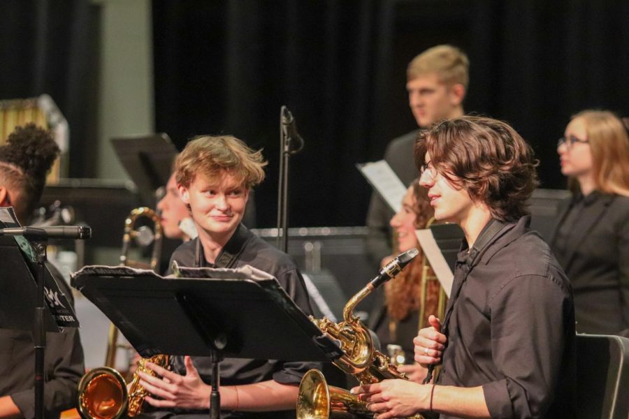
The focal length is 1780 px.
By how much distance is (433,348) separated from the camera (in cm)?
520

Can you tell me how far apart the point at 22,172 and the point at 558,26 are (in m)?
6.23

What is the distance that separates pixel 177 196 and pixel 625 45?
4.06 meters

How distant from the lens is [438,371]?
530 cm

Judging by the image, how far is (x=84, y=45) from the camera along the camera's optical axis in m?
16.7

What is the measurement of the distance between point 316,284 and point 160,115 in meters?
5.96

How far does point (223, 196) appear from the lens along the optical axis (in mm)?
6090

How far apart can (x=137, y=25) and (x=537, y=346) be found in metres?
12.5

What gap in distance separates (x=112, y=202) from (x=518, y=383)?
9224 millimetres

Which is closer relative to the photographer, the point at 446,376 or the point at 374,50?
the point at 446,376

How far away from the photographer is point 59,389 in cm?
606

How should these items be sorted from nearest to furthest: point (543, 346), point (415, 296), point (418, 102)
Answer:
point (543, 346), point (415, 296), point (418, 102)

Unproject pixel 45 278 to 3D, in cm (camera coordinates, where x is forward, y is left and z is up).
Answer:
(547, 83, -21)

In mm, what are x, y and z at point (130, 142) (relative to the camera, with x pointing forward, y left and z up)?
(10000, 1033, 374)

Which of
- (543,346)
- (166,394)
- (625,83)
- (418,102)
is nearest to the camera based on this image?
(543,346)

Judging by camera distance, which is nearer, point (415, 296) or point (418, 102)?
point (415, 296)

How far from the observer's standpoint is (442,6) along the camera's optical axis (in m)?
13.3

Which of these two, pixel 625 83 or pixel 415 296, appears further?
pixel 625 83

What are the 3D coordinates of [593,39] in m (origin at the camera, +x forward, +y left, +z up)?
(11.81, -1.84, 1.13)

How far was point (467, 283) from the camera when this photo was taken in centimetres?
501

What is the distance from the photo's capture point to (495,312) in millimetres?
4723

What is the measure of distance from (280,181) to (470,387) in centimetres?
260

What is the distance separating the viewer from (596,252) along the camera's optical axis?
8516mm
